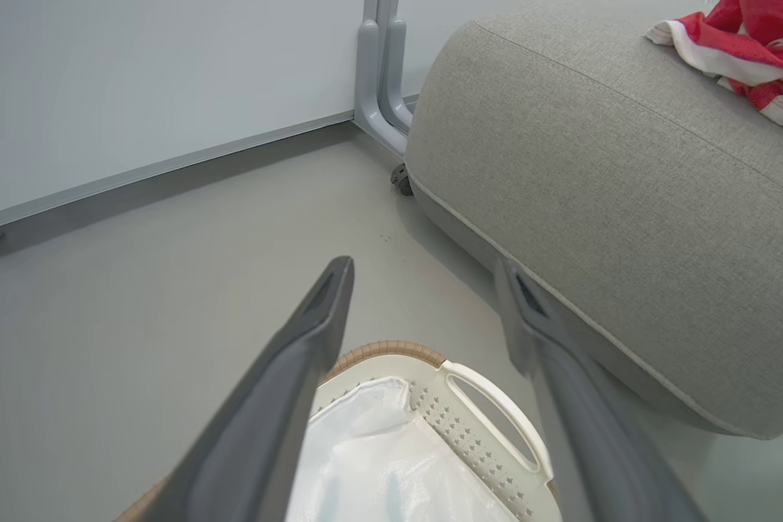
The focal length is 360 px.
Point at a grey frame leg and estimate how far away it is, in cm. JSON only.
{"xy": [367, 81], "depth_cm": 65.2}
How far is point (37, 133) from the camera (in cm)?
37.3
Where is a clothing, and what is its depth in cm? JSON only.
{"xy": [782, 43], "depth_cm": 26.7}
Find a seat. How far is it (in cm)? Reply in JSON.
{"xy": [639, 180], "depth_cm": 31.5}
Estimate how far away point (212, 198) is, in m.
0.57
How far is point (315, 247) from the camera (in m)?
0.55
